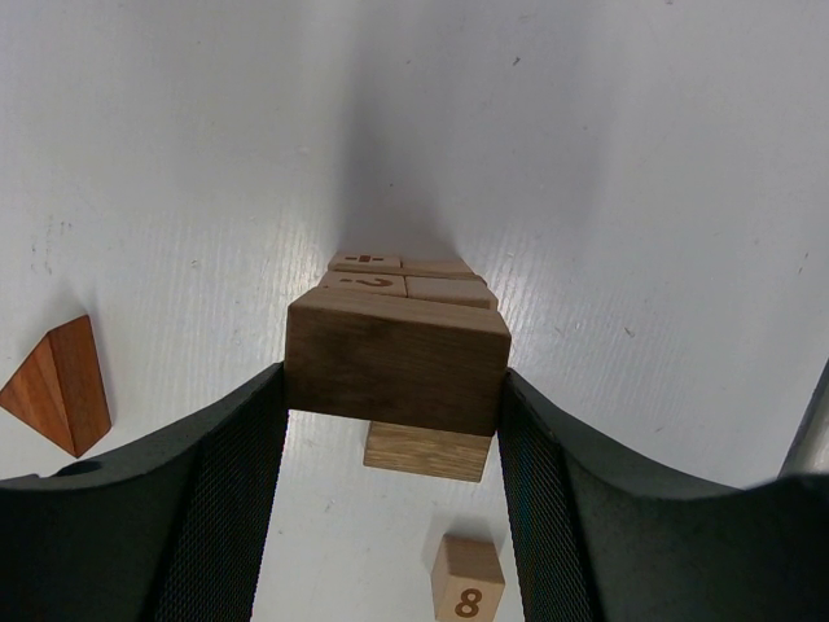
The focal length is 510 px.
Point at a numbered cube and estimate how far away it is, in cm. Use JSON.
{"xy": [468, 577], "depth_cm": 25.0}
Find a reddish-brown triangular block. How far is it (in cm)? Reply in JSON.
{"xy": [53, 394], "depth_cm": 21.4}
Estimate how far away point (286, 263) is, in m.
0.233
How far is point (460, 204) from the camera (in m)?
0.229
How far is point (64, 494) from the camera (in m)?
0.054
